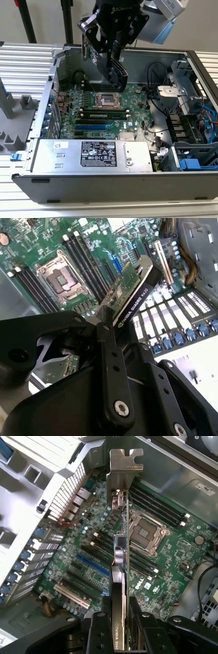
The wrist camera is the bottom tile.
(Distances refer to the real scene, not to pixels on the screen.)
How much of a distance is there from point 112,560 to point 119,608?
23.6 cm

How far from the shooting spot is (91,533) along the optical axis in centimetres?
39.0

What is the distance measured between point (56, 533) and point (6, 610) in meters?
0.149

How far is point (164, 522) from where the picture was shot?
0.393 metres

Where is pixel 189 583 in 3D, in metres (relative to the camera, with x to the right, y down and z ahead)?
(0.180, 0.086, 0.400)

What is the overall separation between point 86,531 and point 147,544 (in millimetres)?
135

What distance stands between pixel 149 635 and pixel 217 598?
286mm

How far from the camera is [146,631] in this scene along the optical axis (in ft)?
0.310

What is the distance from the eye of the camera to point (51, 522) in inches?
12.66

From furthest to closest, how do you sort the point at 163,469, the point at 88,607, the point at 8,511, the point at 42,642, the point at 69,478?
the point at 8,511 > the point at 88,607 > the point at 163,469 > the point at 69,478 > the point at 42,642

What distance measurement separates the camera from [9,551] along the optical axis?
0.789 ft

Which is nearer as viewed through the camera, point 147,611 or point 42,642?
point 42,642

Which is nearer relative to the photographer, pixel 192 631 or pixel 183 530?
pixel 192 631

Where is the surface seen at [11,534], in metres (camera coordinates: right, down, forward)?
(-0.218, -0.024, 0.395)

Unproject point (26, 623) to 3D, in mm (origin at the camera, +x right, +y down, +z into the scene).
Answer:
(-133, 126, 282)

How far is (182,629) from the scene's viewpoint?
10.6 cm

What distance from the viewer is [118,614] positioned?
151mm

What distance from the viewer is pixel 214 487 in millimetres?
255

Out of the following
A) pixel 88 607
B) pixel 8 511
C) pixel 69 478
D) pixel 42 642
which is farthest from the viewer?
pixel 8 511

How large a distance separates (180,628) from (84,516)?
318 mm

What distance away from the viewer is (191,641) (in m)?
0.103

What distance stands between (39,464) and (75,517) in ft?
0.508

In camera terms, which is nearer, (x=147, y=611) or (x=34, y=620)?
(x=34, y=620)
